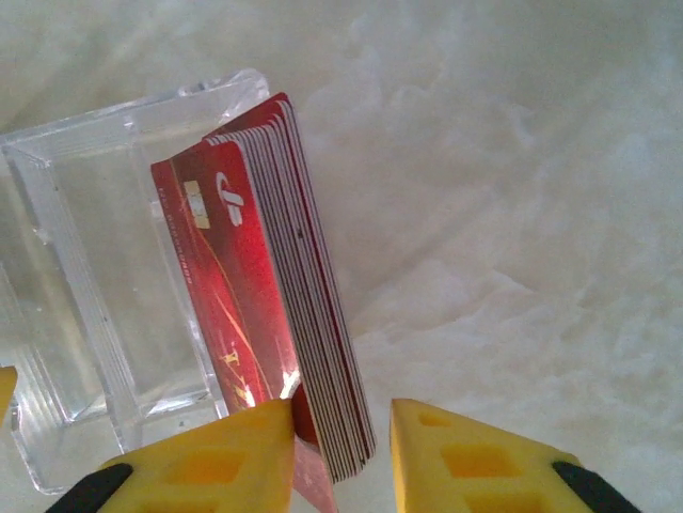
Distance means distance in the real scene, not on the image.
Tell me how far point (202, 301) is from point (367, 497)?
139mm

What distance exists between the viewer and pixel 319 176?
0.530 feet

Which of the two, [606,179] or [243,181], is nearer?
[243,181]

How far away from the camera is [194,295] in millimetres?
115

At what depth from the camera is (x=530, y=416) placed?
0.194 m

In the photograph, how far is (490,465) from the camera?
0.235ft

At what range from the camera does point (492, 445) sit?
0.071 m

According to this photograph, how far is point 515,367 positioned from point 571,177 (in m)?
0.085

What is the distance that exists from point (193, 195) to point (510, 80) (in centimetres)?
12.9

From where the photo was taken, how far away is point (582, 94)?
164 millimetres

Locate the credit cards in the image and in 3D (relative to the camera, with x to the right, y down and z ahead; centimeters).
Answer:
(267,289), at (-1.6, 0.6, 8.9)

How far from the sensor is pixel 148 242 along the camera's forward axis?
0.161 meters

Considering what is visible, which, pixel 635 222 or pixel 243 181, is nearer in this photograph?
pixel 243 181

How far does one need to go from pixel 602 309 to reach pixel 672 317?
0.036m

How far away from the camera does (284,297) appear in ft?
0.283

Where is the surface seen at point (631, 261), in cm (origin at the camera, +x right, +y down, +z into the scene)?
(12.7, 0.0, 18.2)

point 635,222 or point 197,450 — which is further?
point 635,222

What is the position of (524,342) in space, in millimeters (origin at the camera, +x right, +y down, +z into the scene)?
(81, 36, 186)
